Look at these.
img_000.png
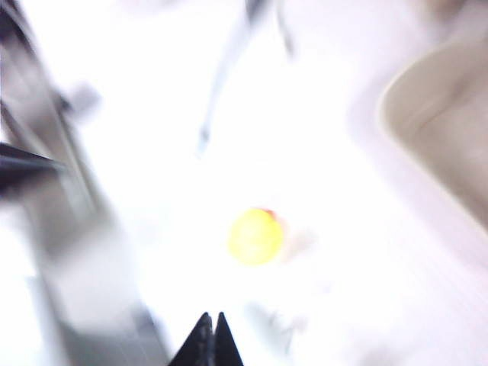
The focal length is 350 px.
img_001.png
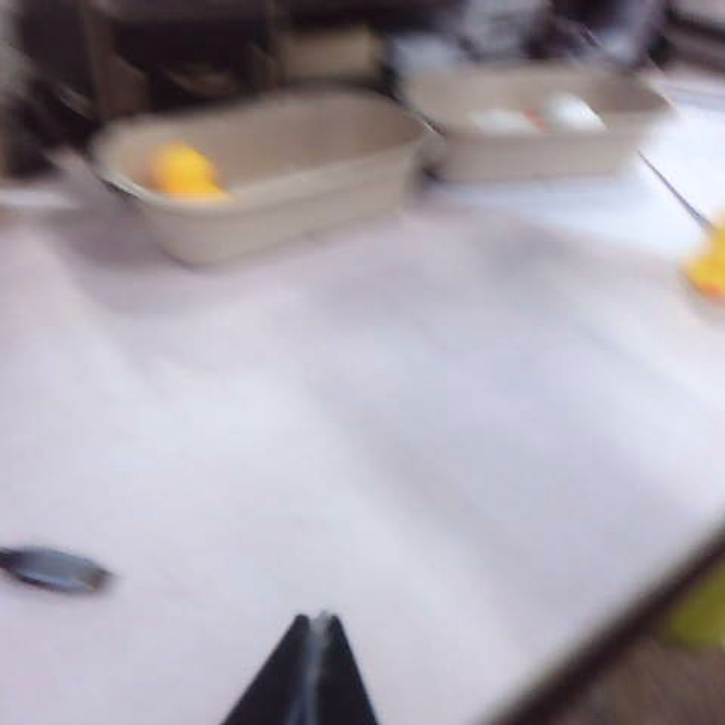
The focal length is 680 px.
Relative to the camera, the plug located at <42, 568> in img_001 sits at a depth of 8.6 in.
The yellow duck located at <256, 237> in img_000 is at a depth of 11.6 in.
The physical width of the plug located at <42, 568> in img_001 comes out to 0.5 in.
